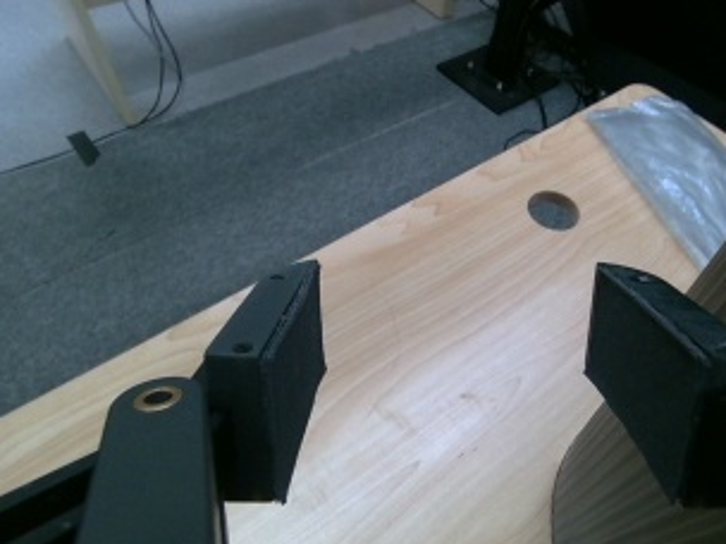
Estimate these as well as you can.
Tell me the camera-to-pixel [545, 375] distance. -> 37.7 cm
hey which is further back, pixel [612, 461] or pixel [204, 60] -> pixel [204, 60]
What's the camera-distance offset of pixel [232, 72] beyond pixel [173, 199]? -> 32.3 cm
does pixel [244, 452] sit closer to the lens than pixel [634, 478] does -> yes
